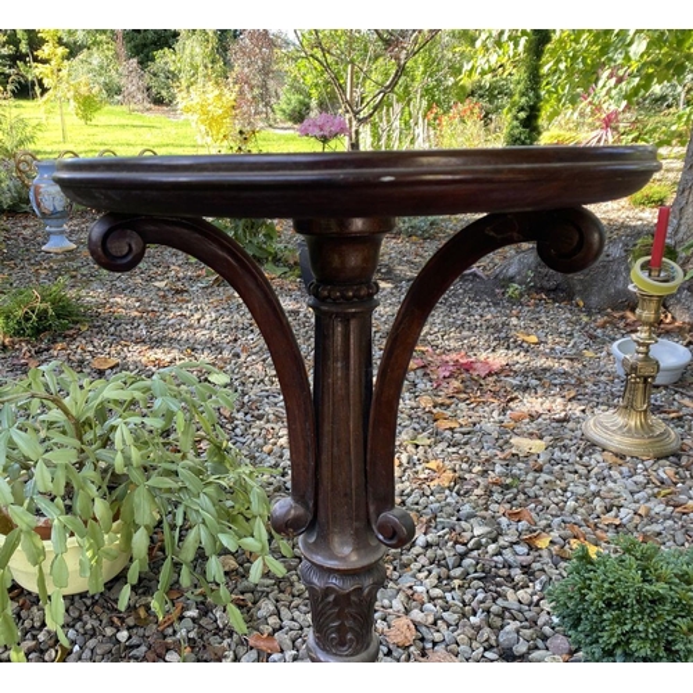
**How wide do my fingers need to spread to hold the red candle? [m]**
0.019

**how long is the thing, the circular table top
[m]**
0.494

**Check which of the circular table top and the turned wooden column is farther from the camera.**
turned wooden column

